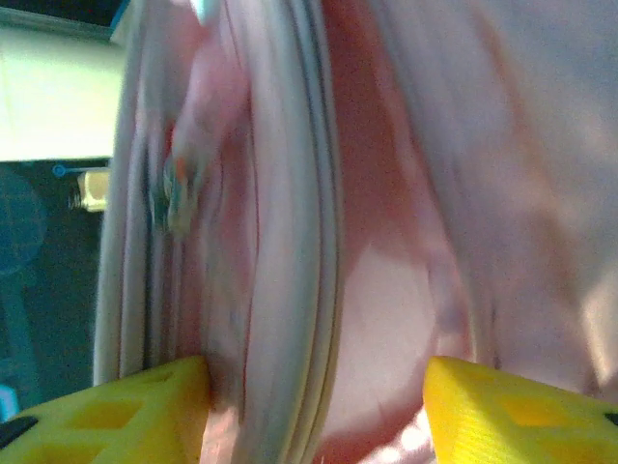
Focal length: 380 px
1. Let me check the distance from point (x=50, y=168) to point (x=191, y=332). Give it in millimeters. Leave out the unit.
653
2. Find the depth of point (x=50, y=168). Give it in millimeters. Leave out the unit.
601
3. In this picture, how far from the camera is point (x=112, y=83) (millimeters)? Leave out the unit.
407
4. which one closer to camera, point (x=191, y=332) or point (x=45, y=97)?
point (x=191, y=332)
5. the camera and point (x=142, y=288) less than 63 mm apart? (yes/no)
No
6. does point (x=61, y=51) sit closer to the lens than point (x=166, y=353) does
(yes/no)
No
7. Any idea how far point (x=166, y=353) is from point (x=142, y=288) (millimeters)? Leave out the unit.
17
